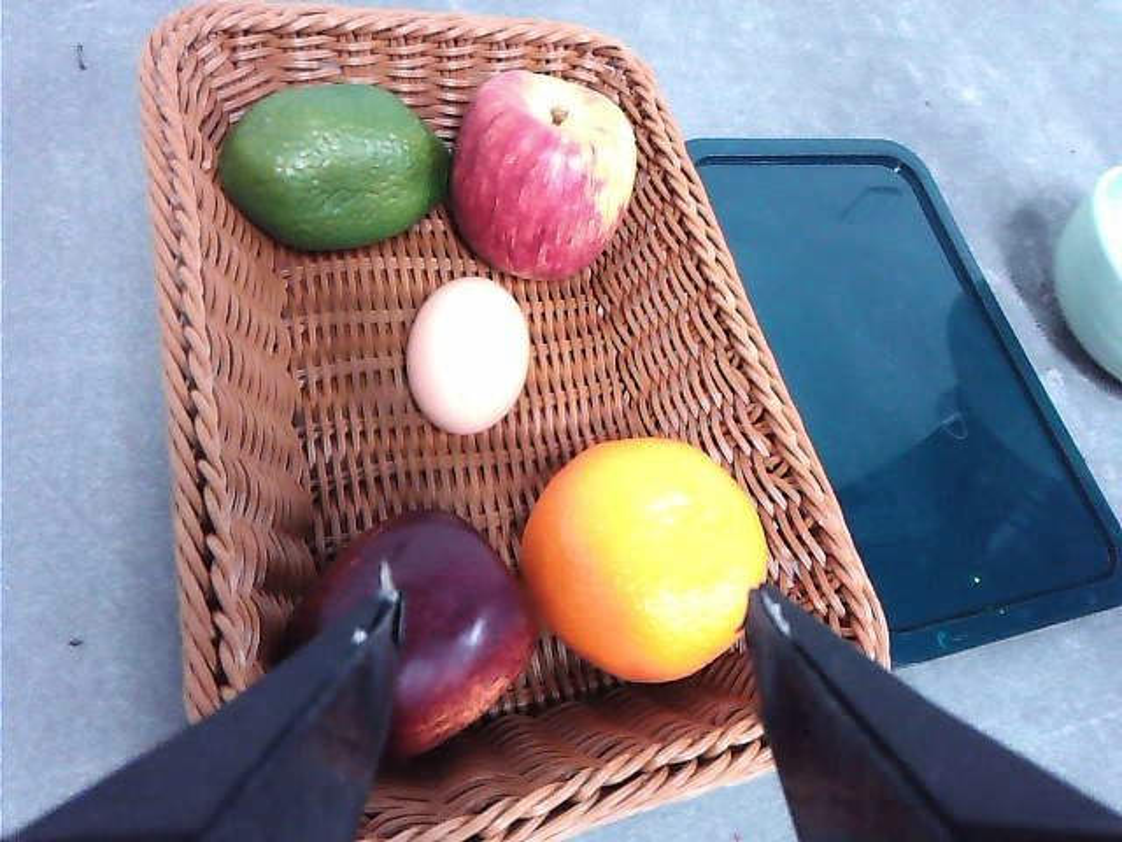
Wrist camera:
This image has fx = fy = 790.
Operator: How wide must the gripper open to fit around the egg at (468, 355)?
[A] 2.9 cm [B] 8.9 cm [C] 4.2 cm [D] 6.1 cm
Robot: C
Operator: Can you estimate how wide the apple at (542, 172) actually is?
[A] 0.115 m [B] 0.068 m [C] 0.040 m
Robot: B
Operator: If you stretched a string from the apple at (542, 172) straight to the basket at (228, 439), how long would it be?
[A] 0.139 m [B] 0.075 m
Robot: A
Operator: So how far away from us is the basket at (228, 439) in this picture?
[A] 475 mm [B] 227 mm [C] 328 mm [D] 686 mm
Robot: B
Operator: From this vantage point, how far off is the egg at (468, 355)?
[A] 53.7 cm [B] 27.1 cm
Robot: B
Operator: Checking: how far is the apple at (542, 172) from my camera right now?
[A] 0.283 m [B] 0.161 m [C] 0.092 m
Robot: A
